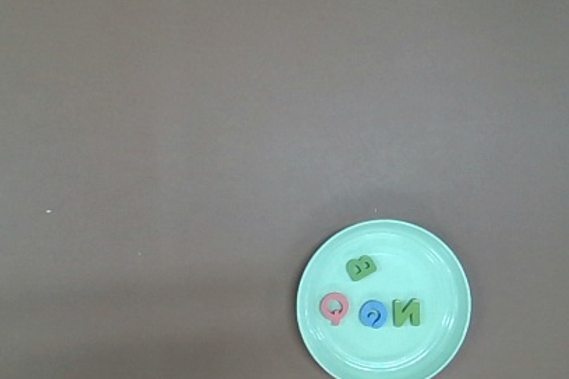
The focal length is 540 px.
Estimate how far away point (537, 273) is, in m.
0.63
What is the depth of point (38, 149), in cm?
63.9
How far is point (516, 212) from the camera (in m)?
0.63
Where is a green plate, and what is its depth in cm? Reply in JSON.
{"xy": [431, 269], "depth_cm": 62.5}
